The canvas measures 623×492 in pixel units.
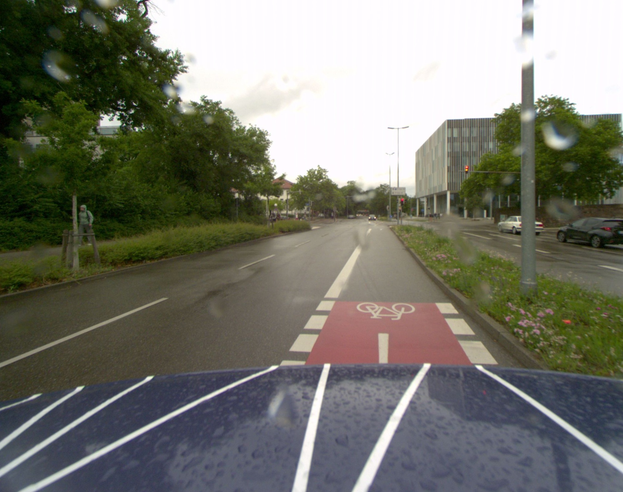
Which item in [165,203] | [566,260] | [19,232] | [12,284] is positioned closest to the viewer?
[12,284]

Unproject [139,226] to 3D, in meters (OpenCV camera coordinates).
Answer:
(-9.94, -1.19, 17.80)

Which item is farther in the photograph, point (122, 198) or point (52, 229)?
point (122, 198)

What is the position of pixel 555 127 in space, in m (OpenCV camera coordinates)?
(26.29, -12.69, 29.20)

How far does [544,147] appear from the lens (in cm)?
3206

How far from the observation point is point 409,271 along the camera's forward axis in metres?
8.13

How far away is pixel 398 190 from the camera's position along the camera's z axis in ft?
118

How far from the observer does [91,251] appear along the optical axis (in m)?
9.12

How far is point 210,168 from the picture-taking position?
27134 millimetres

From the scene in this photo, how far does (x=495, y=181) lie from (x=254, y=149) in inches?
1074

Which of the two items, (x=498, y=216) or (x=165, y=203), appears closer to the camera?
(x=165, y=203)

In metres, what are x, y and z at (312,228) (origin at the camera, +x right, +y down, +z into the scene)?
(0.20, -1.91, 31.39)

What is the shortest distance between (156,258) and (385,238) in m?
12.2

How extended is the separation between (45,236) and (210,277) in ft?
30.4

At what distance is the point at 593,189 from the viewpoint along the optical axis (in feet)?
105

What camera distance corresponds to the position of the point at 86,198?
14839mm

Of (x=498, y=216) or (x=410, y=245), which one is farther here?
(x=498, y=216)

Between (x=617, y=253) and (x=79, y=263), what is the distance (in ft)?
67.0

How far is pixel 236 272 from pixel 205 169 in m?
18.1

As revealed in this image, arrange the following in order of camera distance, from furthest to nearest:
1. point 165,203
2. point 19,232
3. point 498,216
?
1. point 498,216
2. point 165,203
3. point 19,232

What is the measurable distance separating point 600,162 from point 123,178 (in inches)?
1680

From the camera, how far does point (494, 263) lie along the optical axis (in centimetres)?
813

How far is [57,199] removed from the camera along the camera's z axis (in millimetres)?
14082
